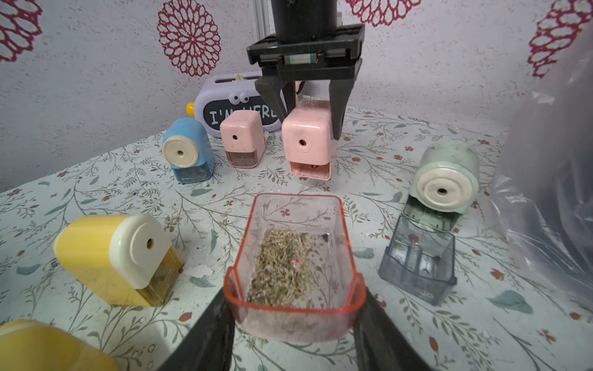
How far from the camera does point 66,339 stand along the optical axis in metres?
0.135

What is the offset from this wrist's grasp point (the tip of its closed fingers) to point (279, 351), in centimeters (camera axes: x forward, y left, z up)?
(7.7, 1.2, -8.1)

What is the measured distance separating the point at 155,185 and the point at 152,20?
0.396m

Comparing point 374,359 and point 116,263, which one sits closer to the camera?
point 374,359

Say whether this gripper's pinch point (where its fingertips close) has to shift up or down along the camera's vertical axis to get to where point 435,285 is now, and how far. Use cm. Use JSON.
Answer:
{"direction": "down", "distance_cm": 3.3}

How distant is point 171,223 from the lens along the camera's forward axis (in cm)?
28.6

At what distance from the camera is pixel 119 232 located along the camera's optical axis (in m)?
0.164

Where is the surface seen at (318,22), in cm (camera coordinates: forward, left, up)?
(18.0, -2.1, 12.9)

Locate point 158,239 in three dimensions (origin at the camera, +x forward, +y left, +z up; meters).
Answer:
(0.193, 0.127, -0.050)

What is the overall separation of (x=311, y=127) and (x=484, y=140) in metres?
0.407

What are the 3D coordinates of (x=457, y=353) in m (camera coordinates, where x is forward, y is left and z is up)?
(0.166, -0.131, -0.129)

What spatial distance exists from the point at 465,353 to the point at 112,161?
1.935 ft

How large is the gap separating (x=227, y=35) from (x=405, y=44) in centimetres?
50.2

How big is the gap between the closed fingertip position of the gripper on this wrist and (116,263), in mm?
154

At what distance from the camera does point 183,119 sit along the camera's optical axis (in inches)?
13.25

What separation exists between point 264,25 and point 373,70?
15.48 inches

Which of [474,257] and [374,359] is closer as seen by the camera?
[374,359]

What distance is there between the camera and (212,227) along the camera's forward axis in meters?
0.277

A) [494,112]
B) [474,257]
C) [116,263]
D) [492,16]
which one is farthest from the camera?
[494,112]

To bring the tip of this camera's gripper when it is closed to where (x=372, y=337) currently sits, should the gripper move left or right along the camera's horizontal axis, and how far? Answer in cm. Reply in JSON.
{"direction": "right", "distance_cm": 2.8}

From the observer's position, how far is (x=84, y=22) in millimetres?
409

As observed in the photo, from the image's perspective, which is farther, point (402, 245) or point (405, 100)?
point (405, 100)

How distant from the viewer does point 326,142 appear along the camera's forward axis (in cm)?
22.6

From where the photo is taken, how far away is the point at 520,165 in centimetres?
21.2

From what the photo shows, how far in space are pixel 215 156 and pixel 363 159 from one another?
11.27 inches

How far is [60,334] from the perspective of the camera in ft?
0.434

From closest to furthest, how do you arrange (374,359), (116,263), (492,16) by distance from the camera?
1. (374,359)
2. (116,263)
3. (492,16)
